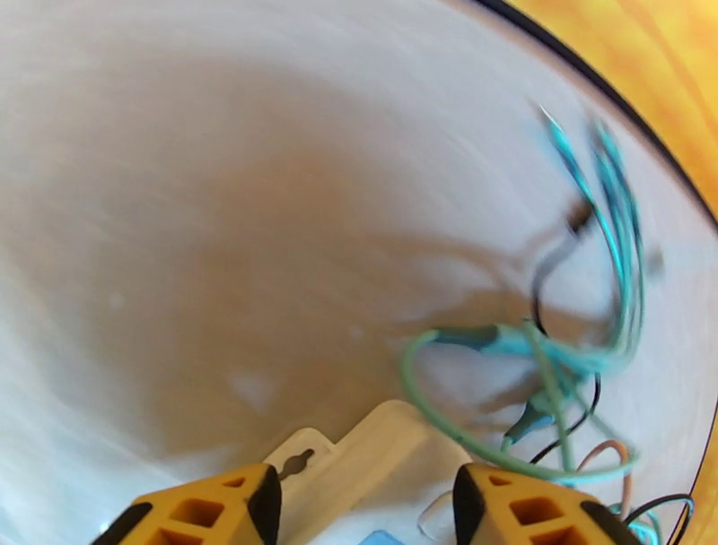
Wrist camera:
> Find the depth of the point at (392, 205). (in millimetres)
around 122 millimetres
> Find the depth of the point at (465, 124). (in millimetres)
around 134 millimetres
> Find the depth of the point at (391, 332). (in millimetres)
around 123 millimetres
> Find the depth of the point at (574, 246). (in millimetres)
around 159 millimetres
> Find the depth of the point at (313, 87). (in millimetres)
around 112 millimetres
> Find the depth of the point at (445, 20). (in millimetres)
around 132 millimetres
